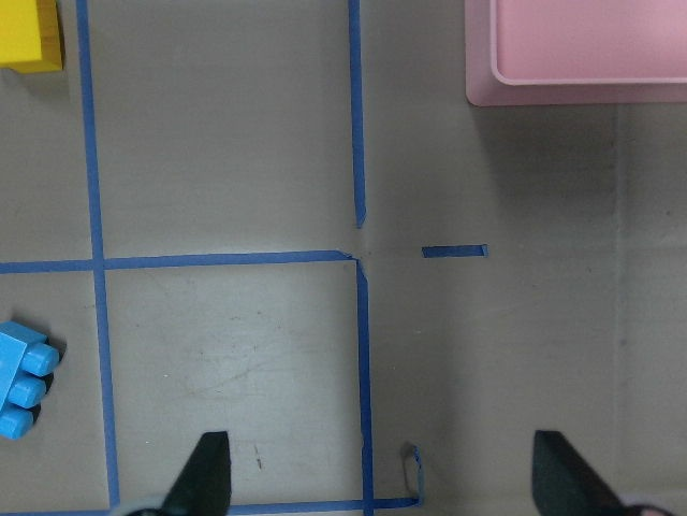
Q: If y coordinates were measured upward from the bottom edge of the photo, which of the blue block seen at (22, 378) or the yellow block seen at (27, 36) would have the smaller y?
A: the blue block
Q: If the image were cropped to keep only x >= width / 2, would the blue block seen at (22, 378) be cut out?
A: yes
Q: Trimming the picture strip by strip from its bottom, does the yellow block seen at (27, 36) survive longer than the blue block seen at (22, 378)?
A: yes
